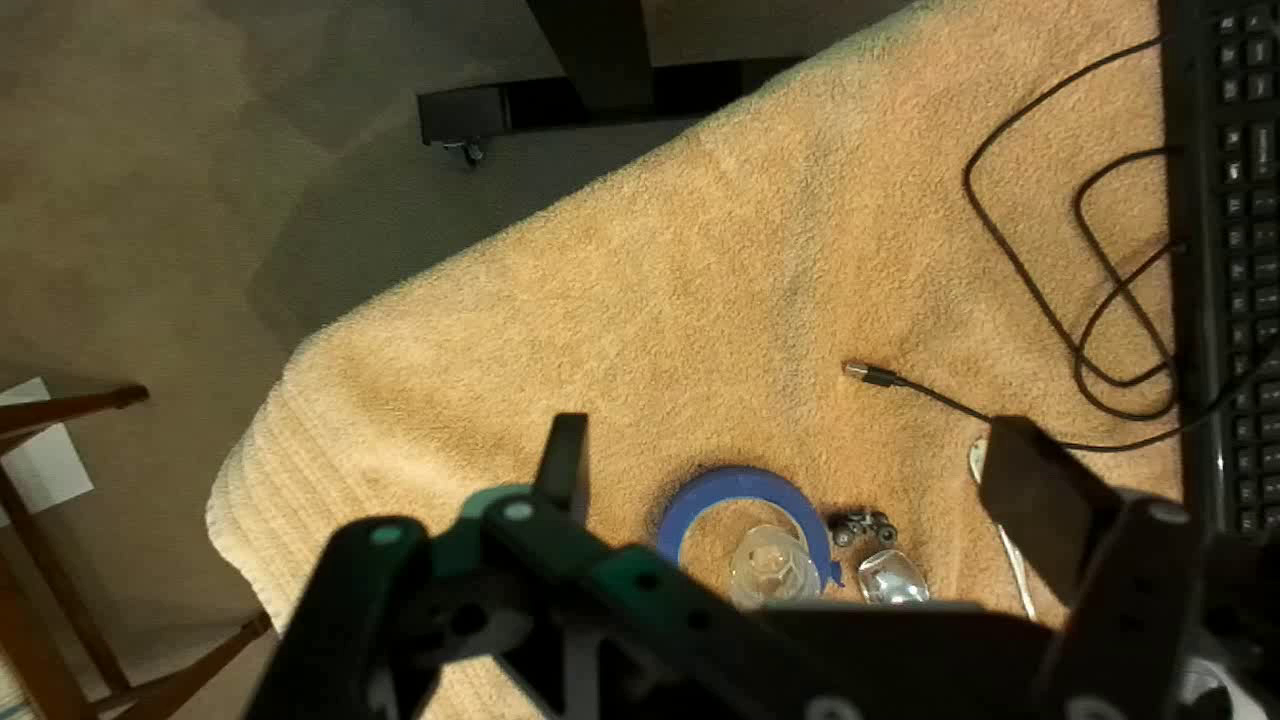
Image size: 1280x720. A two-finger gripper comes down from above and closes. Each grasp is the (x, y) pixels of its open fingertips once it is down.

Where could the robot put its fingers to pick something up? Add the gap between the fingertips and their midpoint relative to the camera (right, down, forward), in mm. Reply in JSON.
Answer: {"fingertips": [[748, 535], [804, 470]], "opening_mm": 55, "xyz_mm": [83, 89, 464]}

